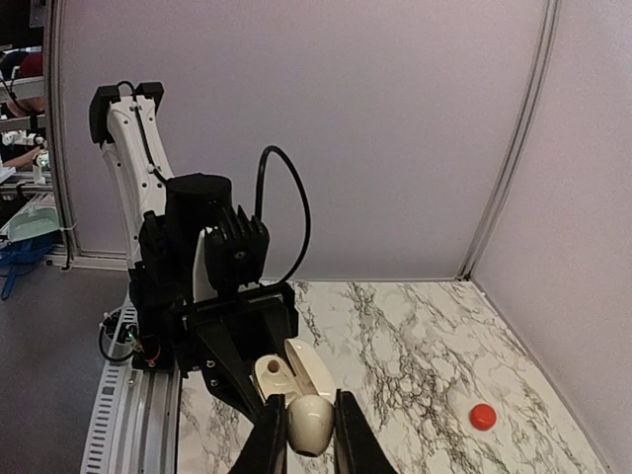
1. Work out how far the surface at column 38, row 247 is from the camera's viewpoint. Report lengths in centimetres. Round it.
62
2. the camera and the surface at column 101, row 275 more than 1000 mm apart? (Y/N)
N
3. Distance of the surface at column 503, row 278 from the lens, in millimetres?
772
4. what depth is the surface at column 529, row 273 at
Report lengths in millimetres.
687
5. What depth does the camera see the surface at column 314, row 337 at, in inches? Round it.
24
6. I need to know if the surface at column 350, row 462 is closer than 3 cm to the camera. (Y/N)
N
